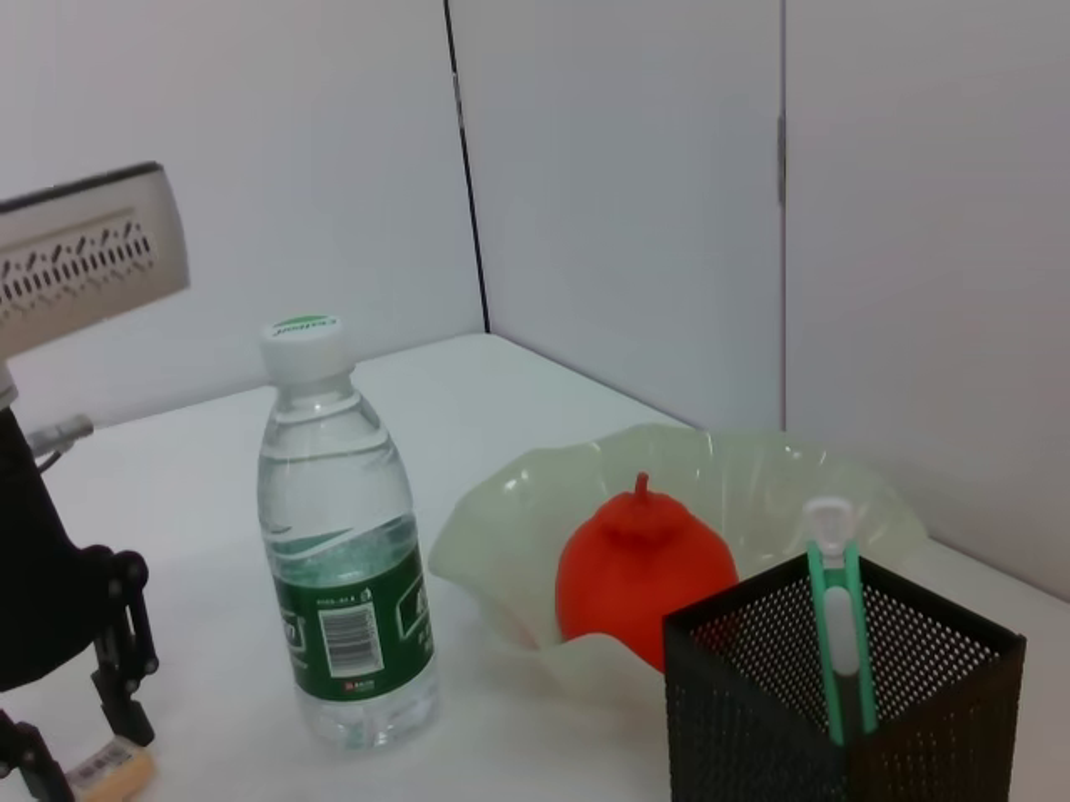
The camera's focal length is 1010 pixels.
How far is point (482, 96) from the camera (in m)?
0.84
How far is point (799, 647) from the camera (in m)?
0.33
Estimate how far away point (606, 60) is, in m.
0.68
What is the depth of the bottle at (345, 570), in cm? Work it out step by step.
True size: about 18.1 cm
Opposite edges: (303, 316), (375, 748)
Size in the image = sqrt((375 - 303)^2 + (748 - 316)^2) = 438 px
Depth = focal length * true size / size in the image = 1010 * 18.1 / 438 = 41.7 cm
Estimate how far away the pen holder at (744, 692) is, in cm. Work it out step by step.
True size: about 9.6 cm
Opposite edges: (666, 679), (1020, 679)
Size in the image = 1020 - 666 = 354 px
Depth = focal length * true size / size in the image = 1010 * 9.6 / 354 = 27.4 cm
